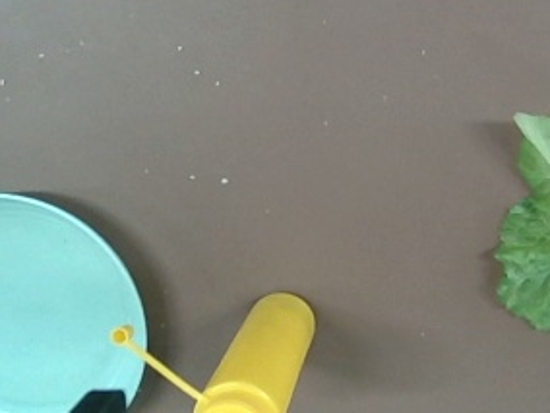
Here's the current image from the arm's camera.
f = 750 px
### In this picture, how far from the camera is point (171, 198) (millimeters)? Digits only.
550

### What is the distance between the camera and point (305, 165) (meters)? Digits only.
0.525

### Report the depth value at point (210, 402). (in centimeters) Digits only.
41.8

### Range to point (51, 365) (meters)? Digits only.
0.595

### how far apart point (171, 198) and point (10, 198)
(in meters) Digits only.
0.106

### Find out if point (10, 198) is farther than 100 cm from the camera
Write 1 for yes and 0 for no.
0

